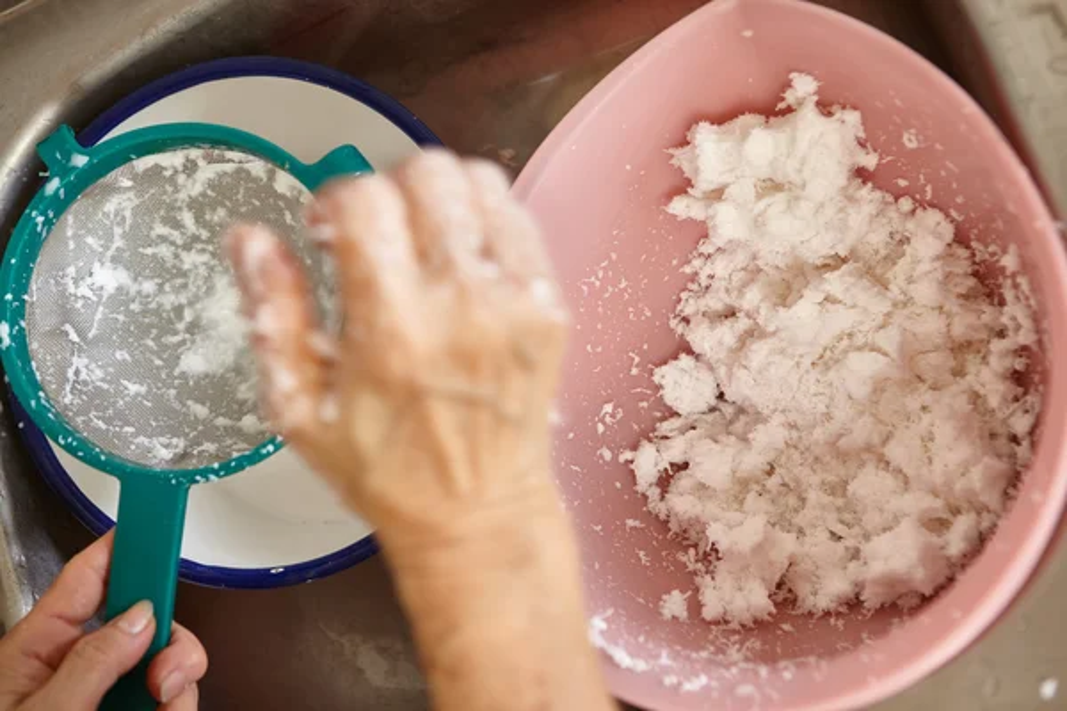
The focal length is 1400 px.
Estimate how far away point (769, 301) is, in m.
0.551
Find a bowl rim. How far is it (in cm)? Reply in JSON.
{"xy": [109, 125], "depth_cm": 57.4}
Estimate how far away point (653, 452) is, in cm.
56.4
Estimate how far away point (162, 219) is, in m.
0.546
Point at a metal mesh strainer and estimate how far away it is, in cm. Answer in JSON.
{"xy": [160, 304], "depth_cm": 54.0}
